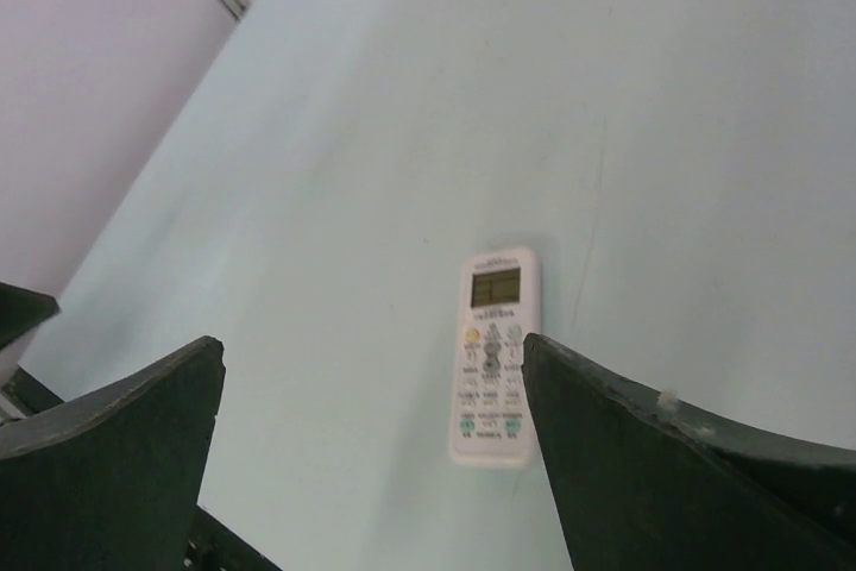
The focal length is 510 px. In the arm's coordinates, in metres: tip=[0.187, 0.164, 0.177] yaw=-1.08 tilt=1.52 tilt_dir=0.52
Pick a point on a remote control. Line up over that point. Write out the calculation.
Remote control: at (493, 439)
Where the gripper would land: (547, 478)
Gap right in the picture ≈ -0.018 m
Gap up in the picture ≈ 0.017 m
Picture right, in the arm's axes = (cos(yaw), sin(yaw)) = (cos(-1.08), sin(-1.08)) = (0.471, -0.882)
Picture up, in the arm's axes = (-sin(yaw), cos(yaw)) = (0.882, 0.471)
Move = gap right × picture right + gap up × picture up = -0.018 × (0.471, -0.882) + 0.017 × (0.882, 0.471) = (0.007, 0.024) m
New position = tip + move = (0.187, 0.164) + (0.007, 0.024) = (0.194, 0.188) m
Distance to move = √(0.007² + 0.024²) = 0.025 m
Lined up to begin with (within 0.02 m)? 0.025 ≥ 0.02, so no
